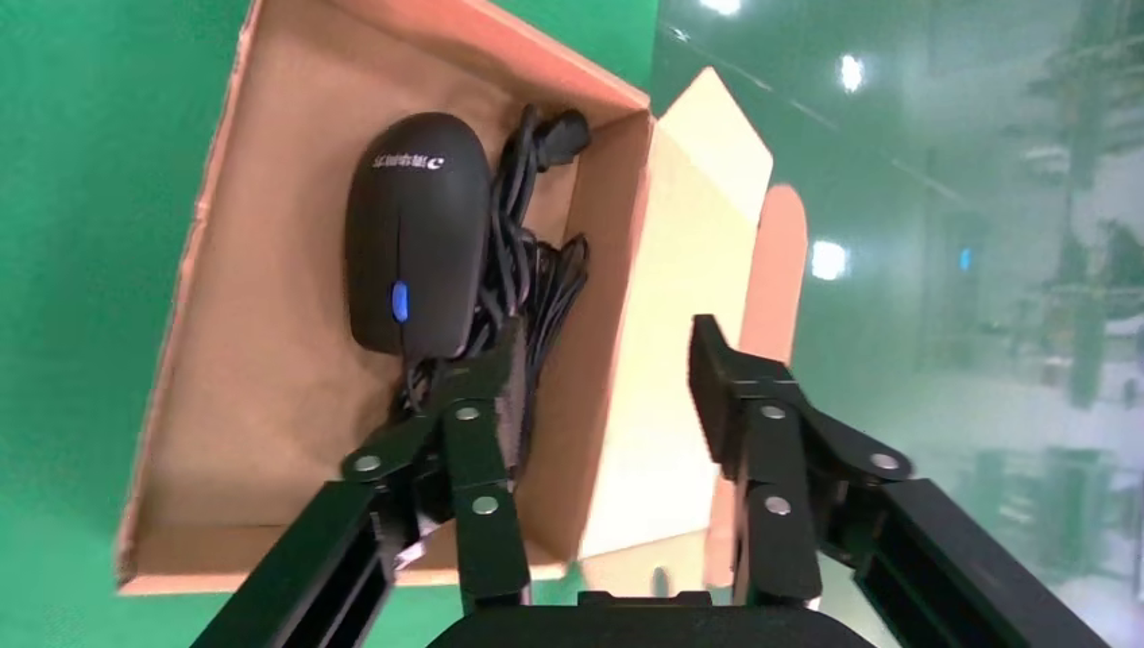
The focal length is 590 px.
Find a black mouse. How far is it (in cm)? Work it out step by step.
Pixel: (418, 212)
Edges: (399, 354), (431, 114)
Size in the image = sqrt((431 - 399)^2 + (354 - 114)^2) = 242 px
Real size: about 8.7 cm
Distance from the camera = focal length * real size / size in the image = 590 * 8.7 / 242 = 21.2 cm
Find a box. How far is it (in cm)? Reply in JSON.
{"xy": [271, 392], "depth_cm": 20.1}
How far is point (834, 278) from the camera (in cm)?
42.4
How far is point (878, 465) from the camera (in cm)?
10.2
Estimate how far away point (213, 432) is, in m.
0.191
